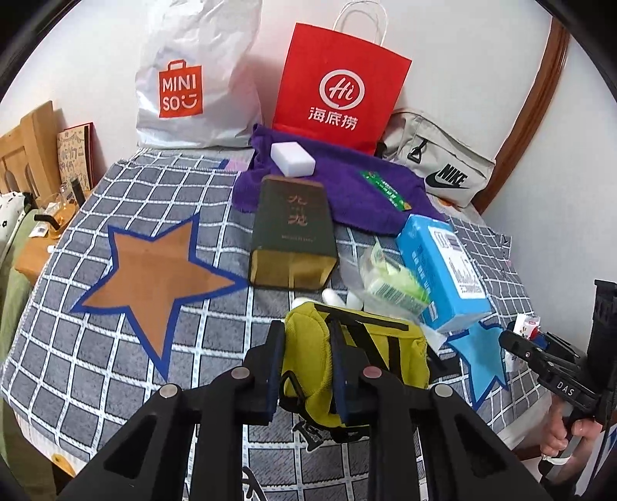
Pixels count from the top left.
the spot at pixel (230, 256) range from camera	0.250 meters
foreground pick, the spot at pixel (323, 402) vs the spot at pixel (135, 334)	The spot at pixel (323, 402)
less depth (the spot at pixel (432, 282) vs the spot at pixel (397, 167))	The spot at pixel (432, 282)
